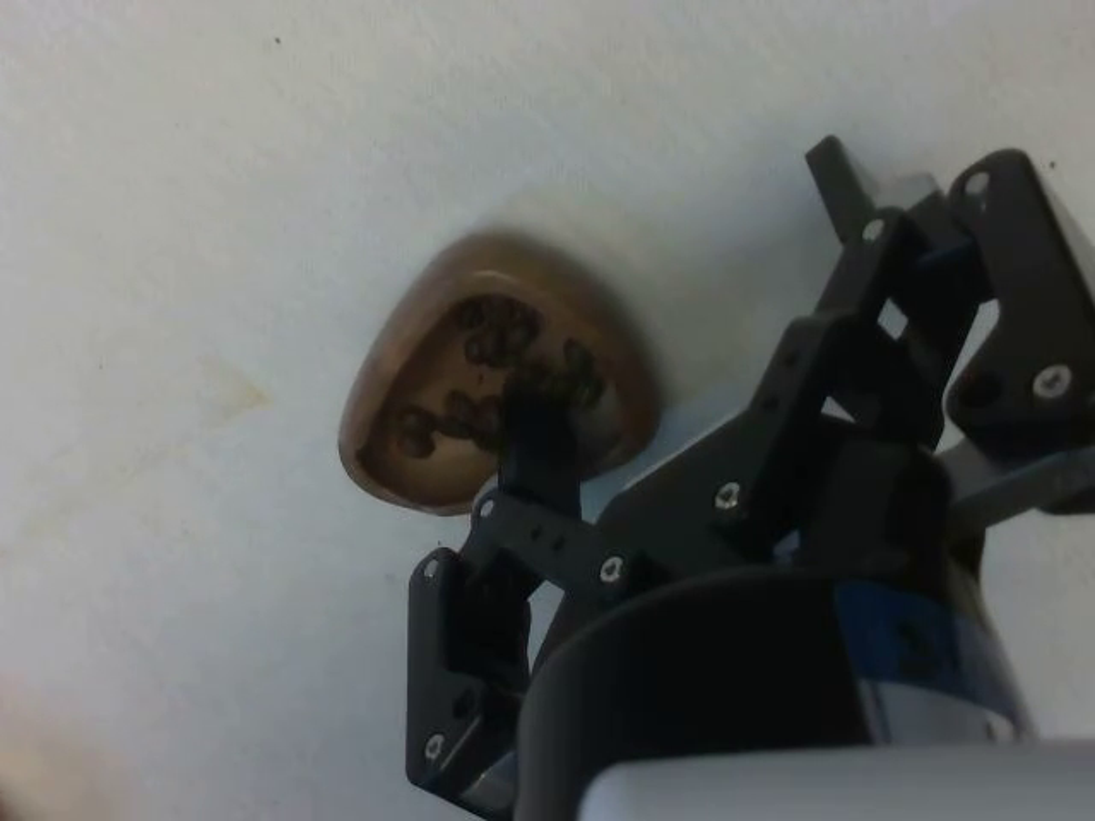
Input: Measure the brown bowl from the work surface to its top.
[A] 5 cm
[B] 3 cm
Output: [B]
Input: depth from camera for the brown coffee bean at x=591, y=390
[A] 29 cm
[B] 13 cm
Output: [A]
